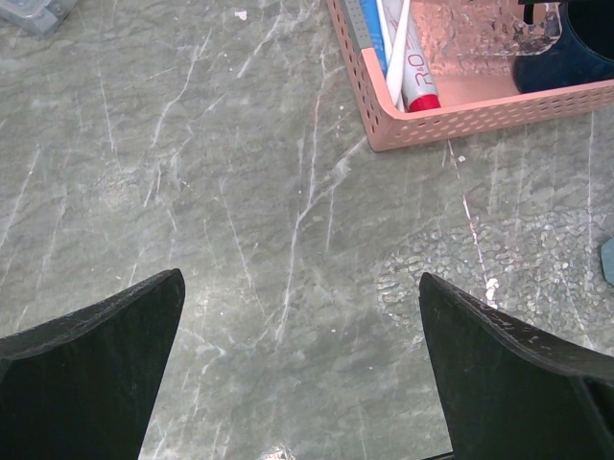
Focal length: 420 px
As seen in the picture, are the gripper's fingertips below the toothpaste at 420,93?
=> yes
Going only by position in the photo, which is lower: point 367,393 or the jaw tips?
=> point 367,393
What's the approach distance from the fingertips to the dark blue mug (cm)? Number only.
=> 32.0
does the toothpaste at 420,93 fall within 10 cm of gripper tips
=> no
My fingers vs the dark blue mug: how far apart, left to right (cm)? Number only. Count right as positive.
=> +28.8
